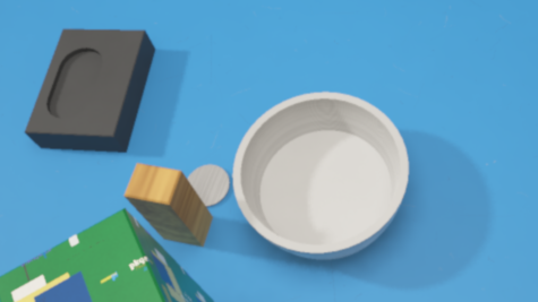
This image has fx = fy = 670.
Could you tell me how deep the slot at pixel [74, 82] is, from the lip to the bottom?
4 millimetres
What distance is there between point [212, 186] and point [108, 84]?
84 millimetres
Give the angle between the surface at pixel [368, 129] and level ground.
78 degrees
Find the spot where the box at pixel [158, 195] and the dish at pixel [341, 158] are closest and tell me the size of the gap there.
18 millimetres
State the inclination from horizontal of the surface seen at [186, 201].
90 degrees
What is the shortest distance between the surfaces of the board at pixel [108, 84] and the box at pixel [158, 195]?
47 millimetres
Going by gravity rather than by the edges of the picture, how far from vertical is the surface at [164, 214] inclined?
0 degrees
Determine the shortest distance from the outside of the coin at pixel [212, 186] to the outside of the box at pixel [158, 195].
4 millimetres
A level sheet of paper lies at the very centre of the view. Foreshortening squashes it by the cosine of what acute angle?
29 degrees
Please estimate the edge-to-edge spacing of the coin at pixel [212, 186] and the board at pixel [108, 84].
42 millimetres
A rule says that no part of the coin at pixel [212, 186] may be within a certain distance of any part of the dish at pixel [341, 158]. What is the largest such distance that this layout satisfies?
15 millimetres
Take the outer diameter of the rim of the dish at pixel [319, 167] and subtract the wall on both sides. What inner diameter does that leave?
76 millimetres
